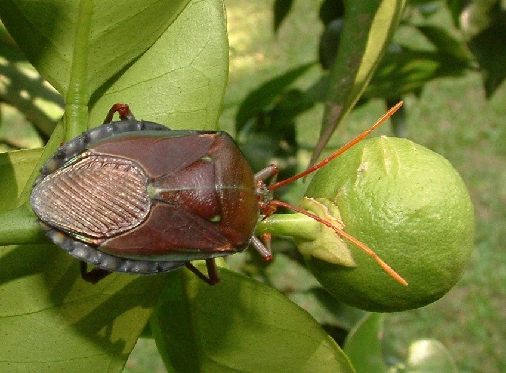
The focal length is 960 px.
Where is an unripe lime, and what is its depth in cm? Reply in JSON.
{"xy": [395, 224], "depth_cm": 9.9}
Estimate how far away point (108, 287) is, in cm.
10.7
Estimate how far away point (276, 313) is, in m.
0.105
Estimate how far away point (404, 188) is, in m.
0.100
